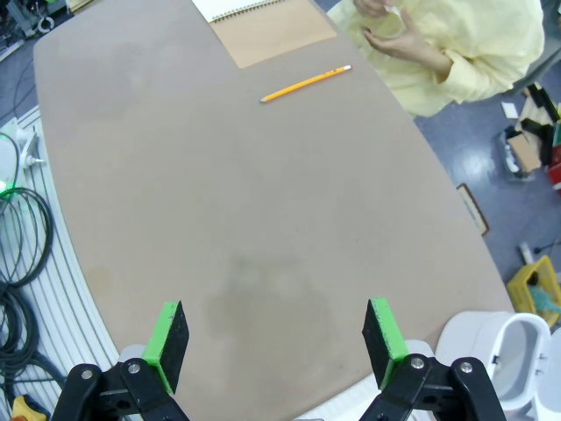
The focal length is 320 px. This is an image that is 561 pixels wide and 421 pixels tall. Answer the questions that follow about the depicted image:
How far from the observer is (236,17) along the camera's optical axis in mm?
530

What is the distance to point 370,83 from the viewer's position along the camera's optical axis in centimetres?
51.8

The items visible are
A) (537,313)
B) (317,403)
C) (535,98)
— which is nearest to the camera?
(317,403)

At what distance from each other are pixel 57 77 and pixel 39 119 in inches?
7.79

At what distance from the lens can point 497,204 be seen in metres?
1.50

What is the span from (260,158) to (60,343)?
549 millimetres

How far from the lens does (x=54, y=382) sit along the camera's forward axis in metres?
0.48

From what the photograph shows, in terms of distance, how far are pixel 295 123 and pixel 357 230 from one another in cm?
19.2

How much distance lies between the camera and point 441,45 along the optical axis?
0.56 metres

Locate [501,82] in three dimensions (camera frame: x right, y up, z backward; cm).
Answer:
(50.4, 31.1, -55.8)

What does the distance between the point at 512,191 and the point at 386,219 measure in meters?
1.60

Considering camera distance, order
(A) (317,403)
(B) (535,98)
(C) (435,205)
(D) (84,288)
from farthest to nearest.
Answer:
1. (B) (535,98)
2. (D) (84,288)
3. (C) (435,205)
4. (A) (317,403)

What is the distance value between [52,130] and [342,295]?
568 mm

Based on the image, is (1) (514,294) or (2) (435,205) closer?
(2) (435,205)

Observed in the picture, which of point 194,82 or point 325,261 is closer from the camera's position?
point 325,261

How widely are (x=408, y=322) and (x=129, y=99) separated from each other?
0.58 metres

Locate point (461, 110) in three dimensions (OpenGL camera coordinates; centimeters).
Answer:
(106.8, 64.5, -160.7)

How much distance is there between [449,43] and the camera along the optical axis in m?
0.54

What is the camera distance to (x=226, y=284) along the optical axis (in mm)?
431

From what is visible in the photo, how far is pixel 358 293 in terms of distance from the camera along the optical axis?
443mm

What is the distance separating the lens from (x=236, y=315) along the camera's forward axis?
42.3cm

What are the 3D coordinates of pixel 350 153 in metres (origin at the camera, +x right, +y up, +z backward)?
(0.108, 0.103, -0.486)

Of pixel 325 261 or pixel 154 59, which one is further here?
pixel 154 59
